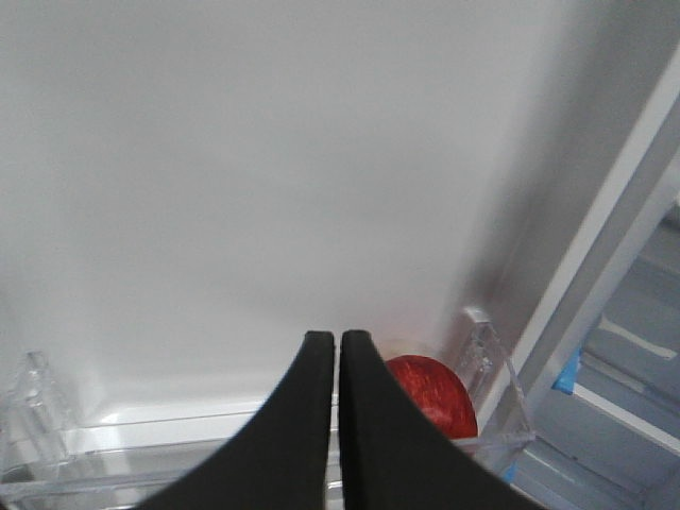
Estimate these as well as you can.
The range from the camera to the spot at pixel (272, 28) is 18.9 centimetres.
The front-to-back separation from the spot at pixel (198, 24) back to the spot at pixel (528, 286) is 8.1 centimetres.
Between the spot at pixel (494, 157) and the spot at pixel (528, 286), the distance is 7.1 centimetres.
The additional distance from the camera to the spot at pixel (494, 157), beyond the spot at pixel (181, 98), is 4.1 centimetres.
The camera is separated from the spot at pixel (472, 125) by 22.8 centimetres.
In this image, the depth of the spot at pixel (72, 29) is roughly 18.0 centimetres.
